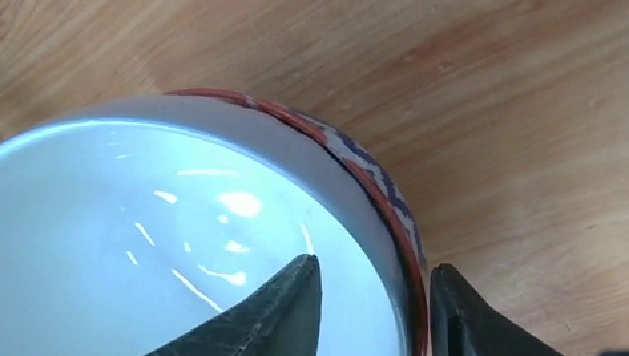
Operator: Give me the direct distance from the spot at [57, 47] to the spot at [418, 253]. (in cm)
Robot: Somewhere around 18.4 cm.
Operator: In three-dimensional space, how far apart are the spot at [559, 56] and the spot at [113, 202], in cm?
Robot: I'd say 13.6 cm.
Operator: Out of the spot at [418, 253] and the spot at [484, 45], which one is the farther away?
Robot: The spot at [484, 45] is further away.
